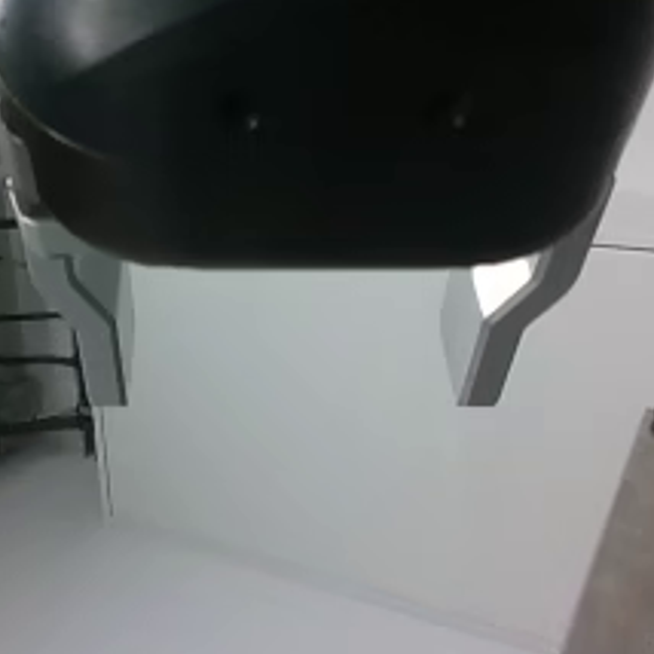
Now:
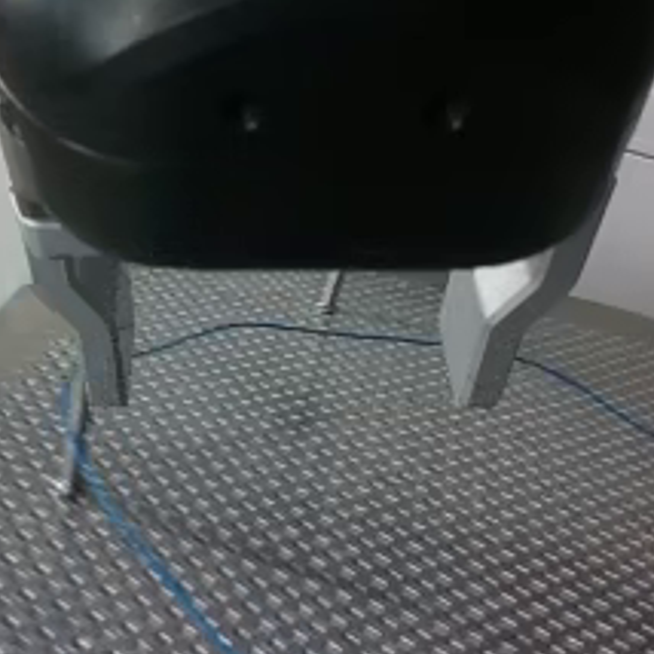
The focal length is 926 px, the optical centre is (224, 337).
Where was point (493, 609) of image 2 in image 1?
out of view
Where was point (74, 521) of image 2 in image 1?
out of view
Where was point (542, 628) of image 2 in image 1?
out of view
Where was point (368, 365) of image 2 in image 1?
out of view
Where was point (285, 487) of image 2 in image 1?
out of view
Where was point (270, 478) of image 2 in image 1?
out of view
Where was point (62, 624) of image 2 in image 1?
out of view
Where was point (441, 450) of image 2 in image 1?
out of view
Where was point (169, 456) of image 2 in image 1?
out of view
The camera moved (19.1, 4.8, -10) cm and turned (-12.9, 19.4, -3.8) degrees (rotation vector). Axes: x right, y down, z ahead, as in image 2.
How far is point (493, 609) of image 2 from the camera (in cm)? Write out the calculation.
In image 1: out of view, so can't triangulate
Estimated depth ≈ 56.8 cm
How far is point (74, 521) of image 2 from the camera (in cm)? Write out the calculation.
In image 1: out of view, so can't triangulate
Estimated depth ≈ 56.6 cm
